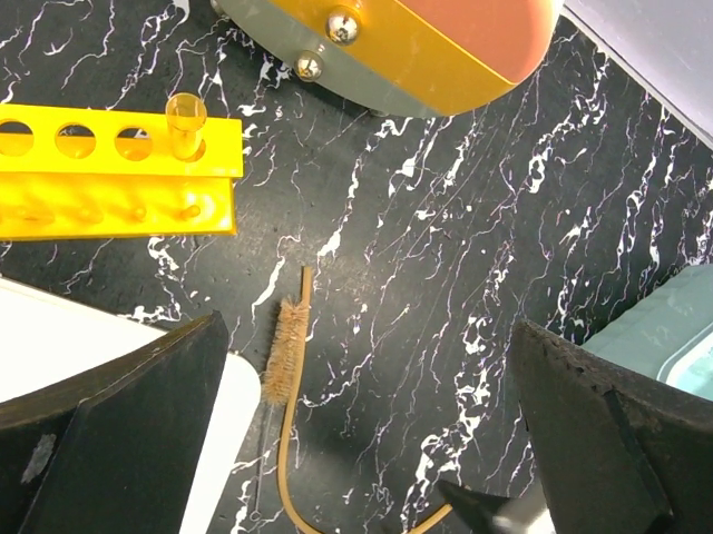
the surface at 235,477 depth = 425 mm
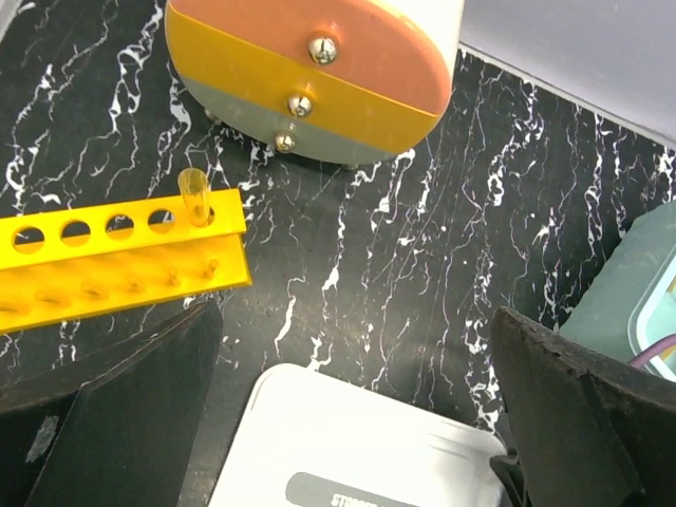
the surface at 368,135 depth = 419 mm
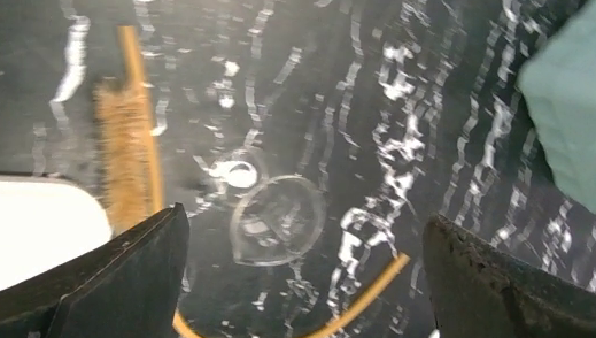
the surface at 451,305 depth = 118 mm
